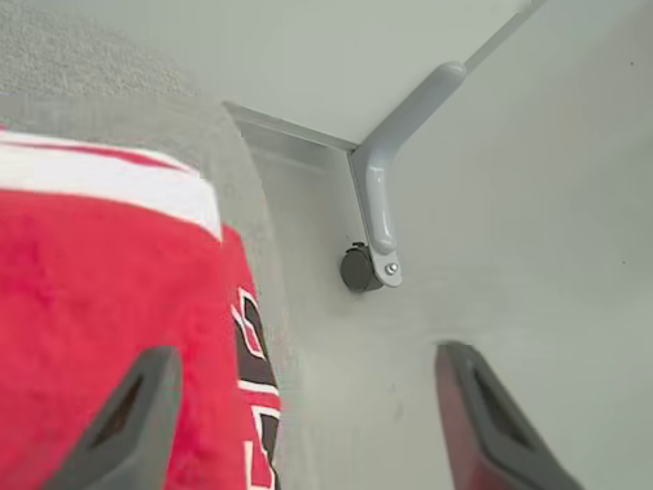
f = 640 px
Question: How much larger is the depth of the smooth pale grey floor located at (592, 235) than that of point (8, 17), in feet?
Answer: 4.2 feet

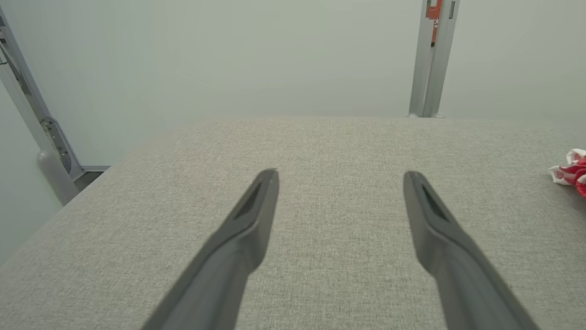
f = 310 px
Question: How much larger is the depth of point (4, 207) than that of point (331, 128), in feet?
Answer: 0.7 feet

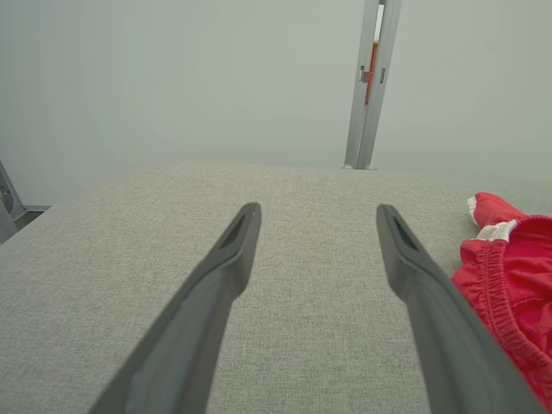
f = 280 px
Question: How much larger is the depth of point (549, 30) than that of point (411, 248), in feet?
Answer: 1.6 feet

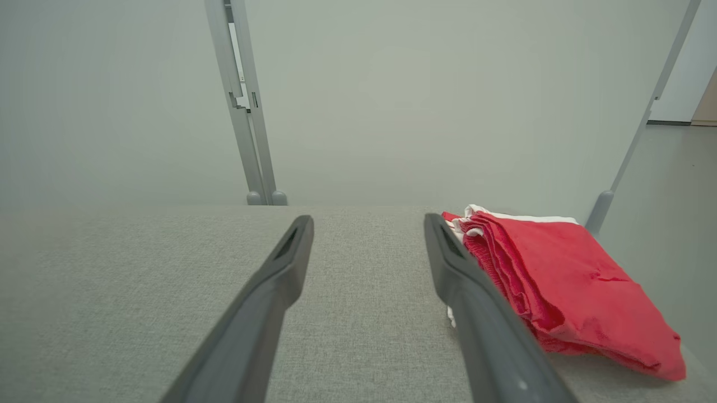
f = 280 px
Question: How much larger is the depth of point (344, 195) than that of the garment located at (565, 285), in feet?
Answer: 1.8 feet

